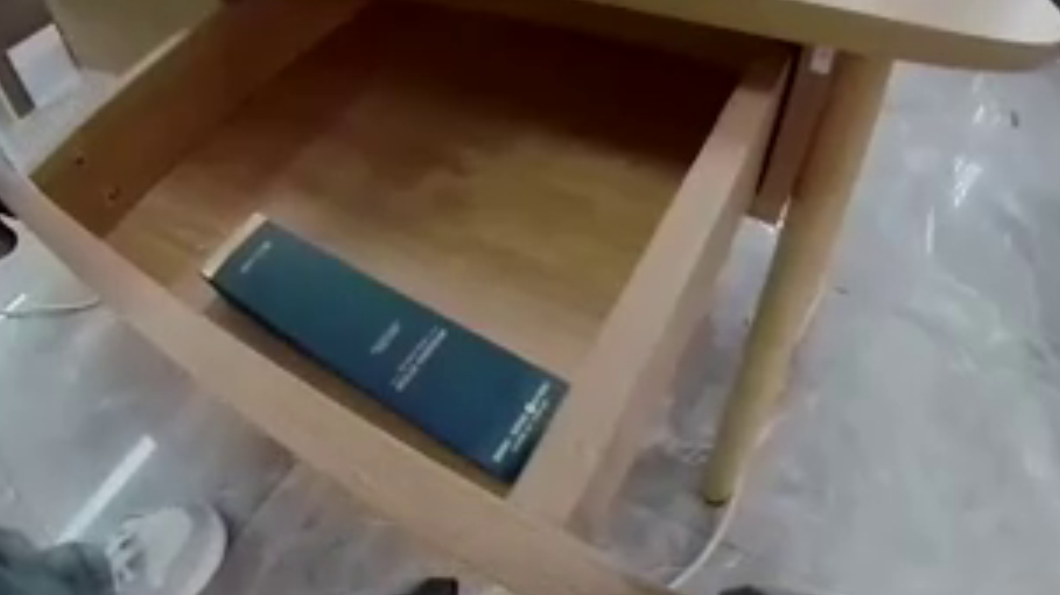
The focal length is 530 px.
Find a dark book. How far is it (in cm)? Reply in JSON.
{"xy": [481, 400], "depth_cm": 18.6}
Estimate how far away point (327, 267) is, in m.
0.218
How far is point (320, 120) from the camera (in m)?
0.304
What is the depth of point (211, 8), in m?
0.298
